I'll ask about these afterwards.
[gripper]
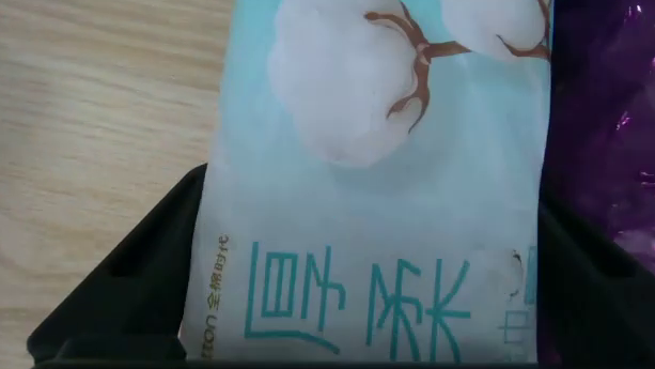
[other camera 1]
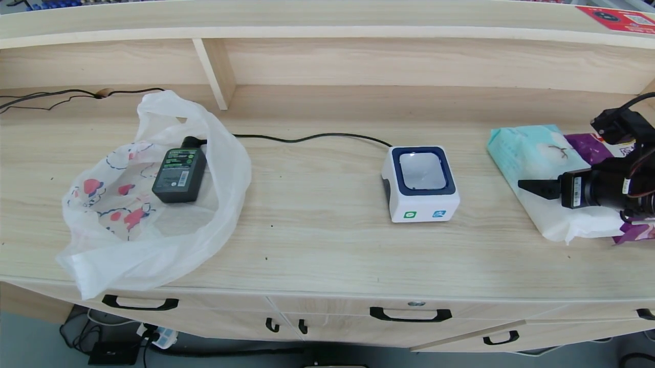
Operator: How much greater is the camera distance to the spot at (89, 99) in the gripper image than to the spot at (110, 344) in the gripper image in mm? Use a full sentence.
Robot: The extra depth of the spot at (89, 99) in the gripper image over the spot at (110, 344) in the gripper image is 96mm.
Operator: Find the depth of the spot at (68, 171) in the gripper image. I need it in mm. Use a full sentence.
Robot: Along the camera's viewing axis, the spot at (68, 171) in the gripper image is 153mm out.
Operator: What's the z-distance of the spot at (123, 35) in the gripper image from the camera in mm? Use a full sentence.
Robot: The camera is separated from the spot at (123, 35) in the gripper image by 162mm.
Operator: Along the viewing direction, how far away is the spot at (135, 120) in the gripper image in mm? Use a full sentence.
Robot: The camera is separated from the spot at (135, 120) in the gripper image by 159mm.
